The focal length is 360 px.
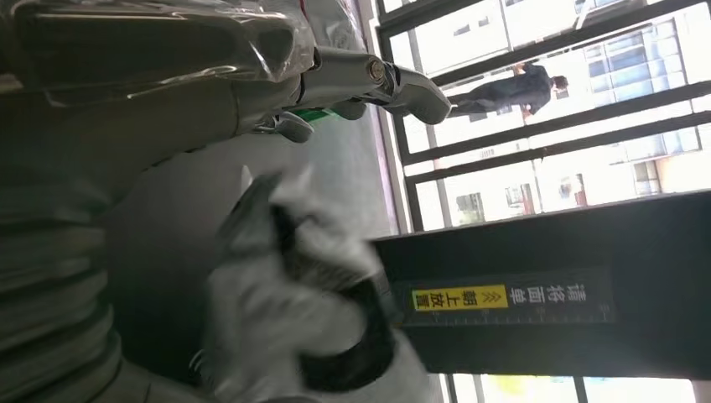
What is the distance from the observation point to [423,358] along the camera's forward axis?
35.0cm

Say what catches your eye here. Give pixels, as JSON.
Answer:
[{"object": "bag", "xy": [302, 318]}]

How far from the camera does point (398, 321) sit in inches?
14.07
